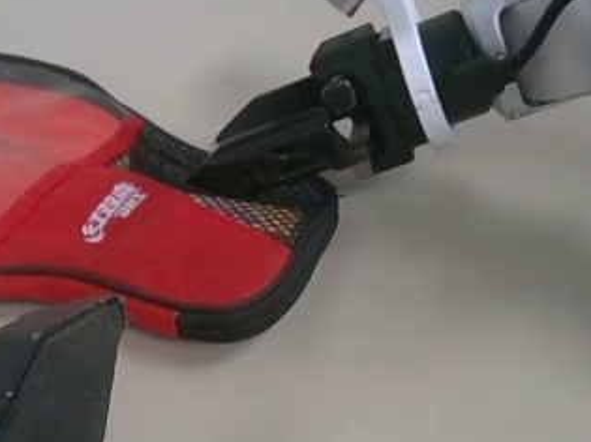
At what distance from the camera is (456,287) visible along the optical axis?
1.030ft

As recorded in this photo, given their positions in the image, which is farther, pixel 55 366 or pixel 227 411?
pixel 227 411

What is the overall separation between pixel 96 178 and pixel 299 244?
10.4 centimetres

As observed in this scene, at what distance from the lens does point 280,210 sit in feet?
1.13

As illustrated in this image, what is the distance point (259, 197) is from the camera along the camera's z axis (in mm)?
354

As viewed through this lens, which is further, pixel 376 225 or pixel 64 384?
pixel 376 225

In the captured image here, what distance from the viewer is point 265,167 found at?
1.140 feet

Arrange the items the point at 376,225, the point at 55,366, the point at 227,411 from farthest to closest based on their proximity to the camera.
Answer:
the point at 376,225
the point at 227,411
the point at 55,366

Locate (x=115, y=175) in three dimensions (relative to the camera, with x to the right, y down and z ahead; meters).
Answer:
(-0.084, -0.021, 0.352)

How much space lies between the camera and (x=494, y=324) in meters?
0.30

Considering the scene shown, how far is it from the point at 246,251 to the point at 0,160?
0.15 m

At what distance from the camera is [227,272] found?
30.5cm

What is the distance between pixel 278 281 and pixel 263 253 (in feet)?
0.06

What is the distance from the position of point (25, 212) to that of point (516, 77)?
225 millimetres

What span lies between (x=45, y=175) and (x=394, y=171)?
174 millimetres

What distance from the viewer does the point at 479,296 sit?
1.014 feet

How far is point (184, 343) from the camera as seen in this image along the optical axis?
28.3 cm

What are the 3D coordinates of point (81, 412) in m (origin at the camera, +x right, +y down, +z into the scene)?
(-0.024, 0.022, 0.083)

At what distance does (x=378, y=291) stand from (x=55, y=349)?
0.24 m

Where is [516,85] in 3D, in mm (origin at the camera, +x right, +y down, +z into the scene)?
(97, -59, 321)

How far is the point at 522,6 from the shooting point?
303mm

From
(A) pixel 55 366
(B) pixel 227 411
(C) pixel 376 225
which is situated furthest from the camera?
(C) pixel 376 225

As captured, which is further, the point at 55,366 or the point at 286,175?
the point at 286,175
